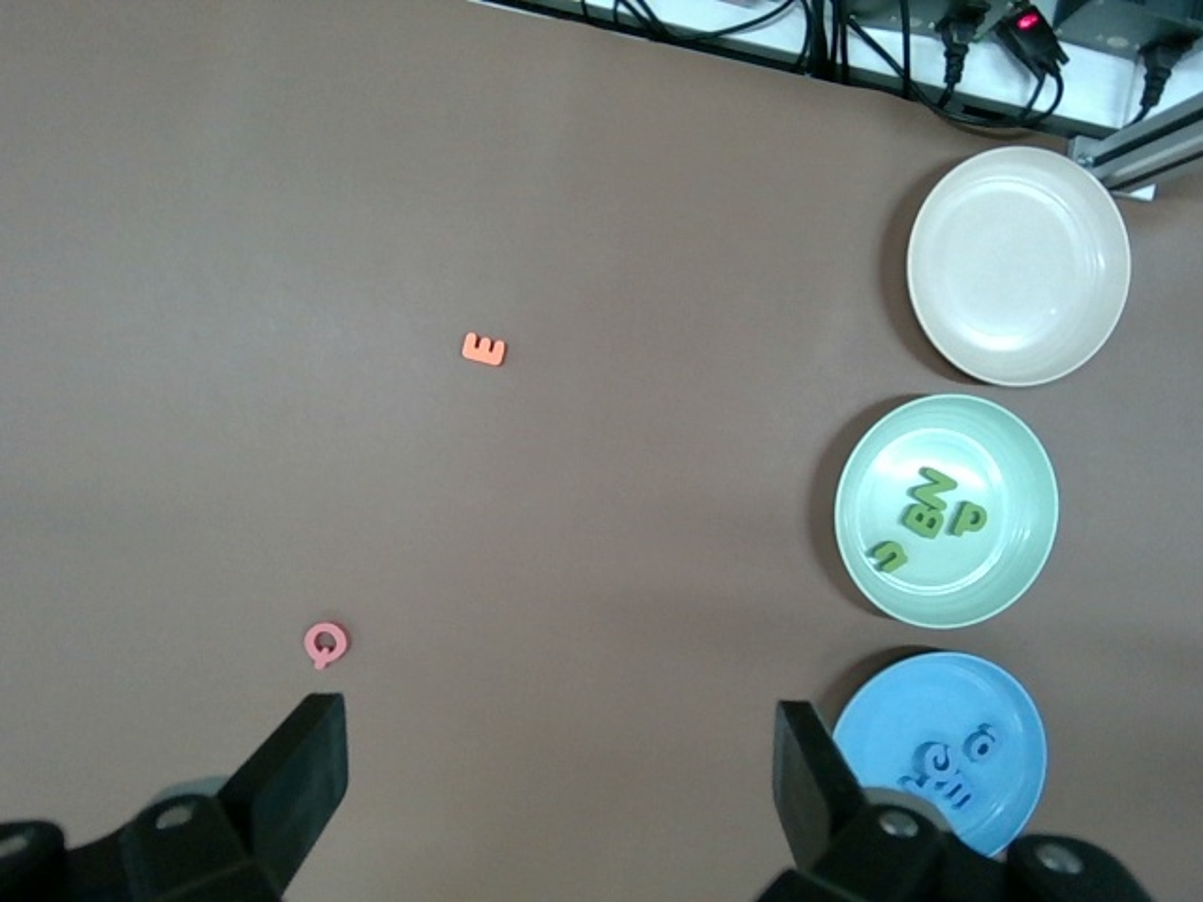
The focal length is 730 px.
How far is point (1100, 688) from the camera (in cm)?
65.5
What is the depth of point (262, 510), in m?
0.583
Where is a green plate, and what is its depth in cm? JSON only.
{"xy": [1006, 566], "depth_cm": 62.8}
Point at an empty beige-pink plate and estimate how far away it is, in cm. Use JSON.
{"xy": [1015, 264], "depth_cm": 62.3}
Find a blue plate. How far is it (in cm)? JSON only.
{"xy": [1000, 701], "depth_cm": 63.6}
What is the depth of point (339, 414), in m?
0.584
